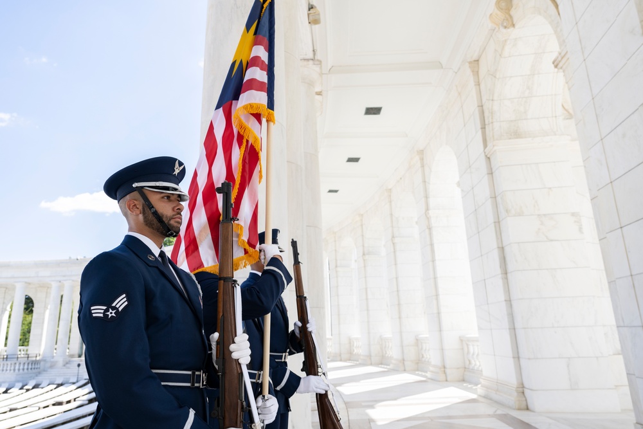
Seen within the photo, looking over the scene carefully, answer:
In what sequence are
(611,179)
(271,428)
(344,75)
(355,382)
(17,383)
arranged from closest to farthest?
(271,428) < (611,179) < (344,75) < (355,382) < (17,383)

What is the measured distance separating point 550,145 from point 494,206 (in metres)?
1.81

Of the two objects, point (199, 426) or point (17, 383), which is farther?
point (17, 383)

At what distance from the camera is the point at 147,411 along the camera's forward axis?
1815 mm

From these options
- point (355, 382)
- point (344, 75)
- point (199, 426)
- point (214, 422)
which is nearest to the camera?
point (199, 426)

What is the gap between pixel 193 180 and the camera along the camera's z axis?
354cm

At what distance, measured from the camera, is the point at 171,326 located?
2170mm

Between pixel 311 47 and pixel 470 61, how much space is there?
4.17 meters

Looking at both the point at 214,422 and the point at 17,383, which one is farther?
the point at 17,383

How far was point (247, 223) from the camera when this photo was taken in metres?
3.34

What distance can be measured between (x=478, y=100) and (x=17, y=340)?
4191 centimetres

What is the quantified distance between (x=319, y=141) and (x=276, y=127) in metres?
11.7

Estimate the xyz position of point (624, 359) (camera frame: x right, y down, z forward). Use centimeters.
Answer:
(376, 180, 549)

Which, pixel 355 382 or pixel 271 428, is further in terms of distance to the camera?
pixel 355 382

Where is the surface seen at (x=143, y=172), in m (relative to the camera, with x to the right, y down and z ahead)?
(-0.96, -0.23, 2.38)

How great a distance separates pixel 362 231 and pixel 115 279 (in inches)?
864

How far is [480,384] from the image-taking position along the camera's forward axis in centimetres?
1137

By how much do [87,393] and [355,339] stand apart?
585 inches

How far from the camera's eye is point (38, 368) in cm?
3478

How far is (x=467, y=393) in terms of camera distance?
38.3 feet

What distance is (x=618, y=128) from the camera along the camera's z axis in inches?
199

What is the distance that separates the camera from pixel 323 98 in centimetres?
1295

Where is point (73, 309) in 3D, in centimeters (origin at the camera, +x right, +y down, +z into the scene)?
(-2753, 1057, 4916)
